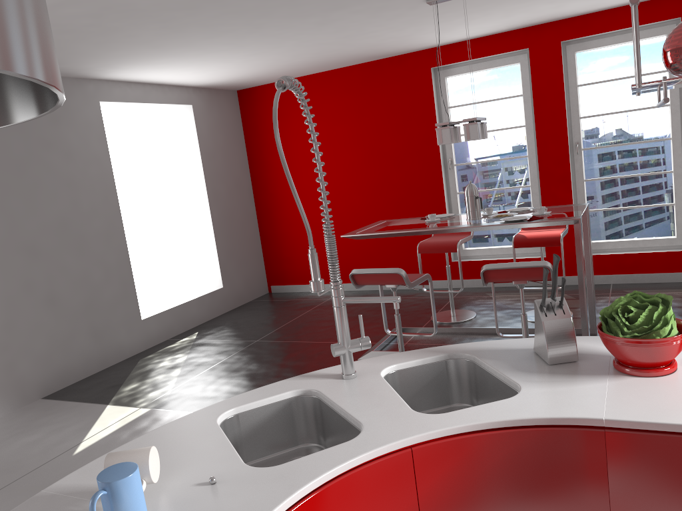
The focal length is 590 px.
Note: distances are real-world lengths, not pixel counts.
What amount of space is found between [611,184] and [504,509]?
5.09m

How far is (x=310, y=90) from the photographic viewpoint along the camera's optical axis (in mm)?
6919

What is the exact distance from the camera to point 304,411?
1.82 meters

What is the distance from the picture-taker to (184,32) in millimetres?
4184

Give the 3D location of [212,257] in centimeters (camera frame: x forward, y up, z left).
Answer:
(690, -3, 150)

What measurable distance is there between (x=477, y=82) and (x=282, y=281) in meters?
3.39

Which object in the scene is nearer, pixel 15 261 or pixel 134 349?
pixel 15 261

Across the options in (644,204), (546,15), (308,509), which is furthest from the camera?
(644,204)

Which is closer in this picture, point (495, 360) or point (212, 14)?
point (495, 360)

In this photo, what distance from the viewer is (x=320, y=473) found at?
4.28ft

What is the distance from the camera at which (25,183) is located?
4756mm

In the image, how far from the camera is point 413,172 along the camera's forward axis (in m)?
6.57

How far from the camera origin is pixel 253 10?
3.87 meters

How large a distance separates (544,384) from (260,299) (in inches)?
237

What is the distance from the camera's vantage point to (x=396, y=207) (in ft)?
22.1

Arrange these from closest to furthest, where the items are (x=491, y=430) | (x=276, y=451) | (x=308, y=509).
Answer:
(x=308, y=509) < (x=491, y=430) < (x=276, y=451)

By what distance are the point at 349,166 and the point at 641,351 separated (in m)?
5.55

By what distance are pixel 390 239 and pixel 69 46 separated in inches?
153

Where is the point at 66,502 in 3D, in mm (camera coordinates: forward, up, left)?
(1328, -556, 618)

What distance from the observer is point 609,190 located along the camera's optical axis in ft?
19.2

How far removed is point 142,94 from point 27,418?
3259 millimetres

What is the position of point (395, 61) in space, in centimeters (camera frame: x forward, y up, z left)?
(641, 211, -59)

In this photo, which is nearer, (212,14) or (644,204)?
(212,14)
